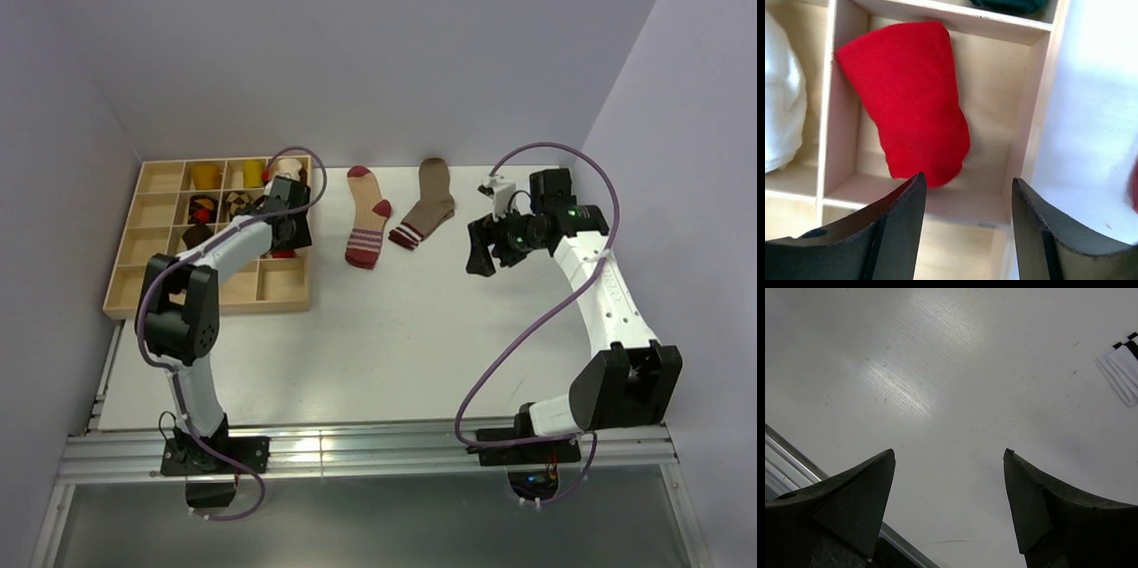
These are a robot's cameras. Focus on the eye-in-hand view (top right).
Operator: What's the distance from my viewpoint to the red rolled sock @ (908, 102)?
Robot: 15.8 cm.
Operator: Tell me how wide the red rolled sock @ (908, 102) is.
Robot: 5.2 cm.
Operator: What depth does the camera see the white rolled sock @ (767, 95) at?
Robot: 16.3 cm.
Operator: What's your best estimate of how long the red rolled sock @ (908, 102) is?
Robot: 9.4 cm.
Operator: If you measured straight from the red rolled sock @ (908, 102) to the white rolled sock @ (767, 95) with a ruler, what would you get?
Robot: 8.3 cm.
